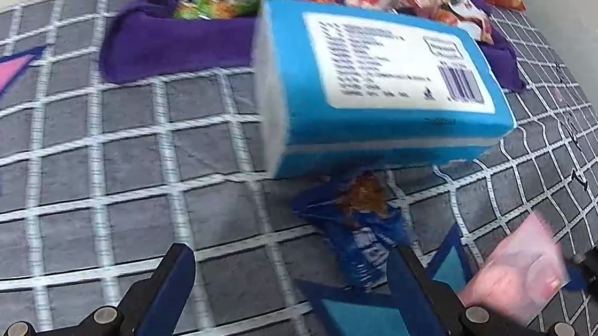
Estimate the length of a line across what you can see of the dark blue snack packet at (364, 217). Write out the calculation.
True size ≈ 3.9 cm
Opposite edges: (330, 245), (386, 201)
Size in pixels = √((386 − 330)² + (245 − 201)²) = 71 px
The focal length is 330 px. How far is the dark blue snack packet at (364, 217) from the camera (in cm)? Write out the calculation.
Distance = focal length × true size / size in pixels = 330 × 3.9 / 71 = 18.1 cm
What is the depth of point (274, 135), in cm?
16.3
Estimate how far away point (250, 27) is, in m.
0.188
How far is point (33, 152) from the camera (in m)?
0.152
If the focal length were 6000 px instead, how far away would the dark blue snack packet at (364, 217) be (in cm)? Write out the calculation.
Distance = focal length × true size / size in pixels = 6000 × 3.9 / 71 = 329.6 cm
